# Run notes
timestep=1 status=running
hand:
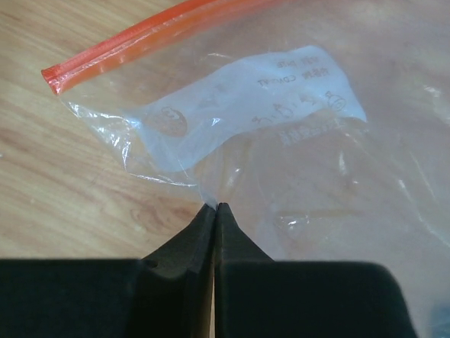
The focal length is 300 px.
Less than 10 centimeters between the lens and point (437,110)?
No
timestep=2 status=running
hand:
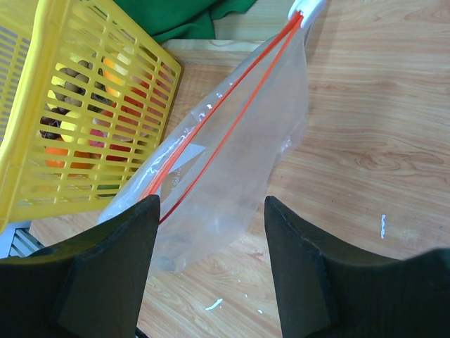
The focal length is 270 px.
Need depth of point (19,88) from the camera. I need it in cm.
26.0
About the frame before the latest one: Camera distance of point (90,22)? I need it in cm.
18.7
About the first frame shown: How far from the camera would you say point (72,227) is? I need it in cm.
20.4
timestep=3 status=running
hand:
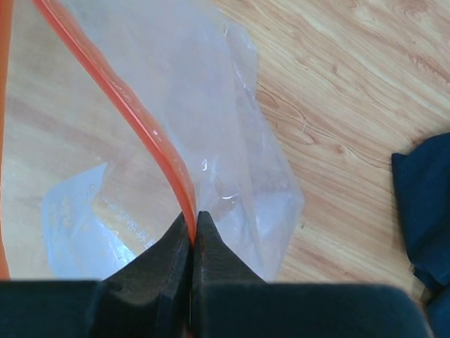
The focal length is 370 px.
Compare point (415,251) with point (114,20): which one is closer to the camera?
point (114,20)
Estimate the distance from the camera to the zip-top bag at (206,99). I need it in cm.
34.7
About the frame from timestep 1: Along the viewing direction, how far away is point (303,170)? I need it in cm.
19.5
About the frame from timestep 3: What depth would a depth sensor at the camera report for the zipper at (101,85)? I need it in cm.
31.6
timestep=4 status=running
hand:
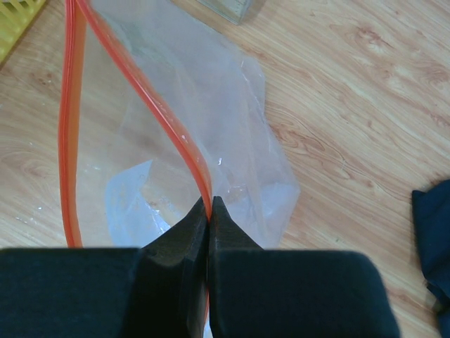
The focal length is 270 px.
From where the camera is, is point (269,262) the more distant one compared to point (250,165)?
No
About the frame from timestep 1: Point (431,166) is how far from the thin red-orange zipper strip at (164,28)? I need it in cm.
19.3
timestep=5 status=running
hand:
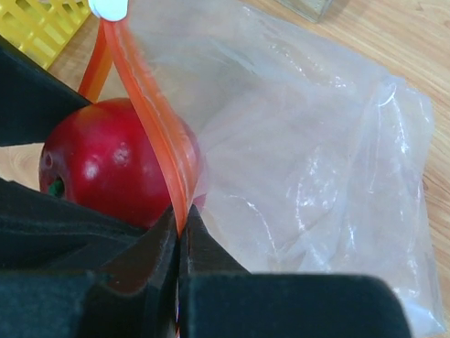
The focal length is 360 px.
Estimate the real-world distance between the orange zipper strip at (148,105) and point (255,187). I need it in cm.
20.9
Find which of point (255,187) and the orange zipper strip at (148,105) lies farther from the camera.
point (255,187)
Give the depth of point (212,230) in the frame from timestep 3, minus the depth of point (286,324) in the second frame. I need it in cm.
2.1
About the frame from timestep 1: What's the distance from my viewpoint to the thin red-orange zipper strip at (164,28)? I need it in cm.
17.8
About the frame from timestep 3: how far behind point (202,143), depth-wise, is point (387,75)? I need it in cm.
6.1
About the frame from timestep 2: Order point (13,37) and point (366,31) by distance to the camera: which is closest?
point (366,31)
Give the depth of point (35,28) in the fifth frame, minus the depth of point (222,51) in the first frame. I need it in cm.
11.9
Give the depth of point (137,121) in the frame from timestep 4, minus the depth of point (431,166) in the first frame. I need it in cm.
14.3
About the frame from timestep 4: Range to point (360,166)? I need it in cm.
37.1
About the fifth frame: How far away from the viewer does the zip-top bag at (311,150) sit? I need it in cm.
33.0
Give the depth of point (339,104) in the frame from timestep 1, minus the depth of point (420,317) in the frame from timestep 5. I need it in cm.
-14.5
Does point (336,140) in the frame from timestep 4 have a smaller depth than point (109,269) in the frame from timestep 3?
No
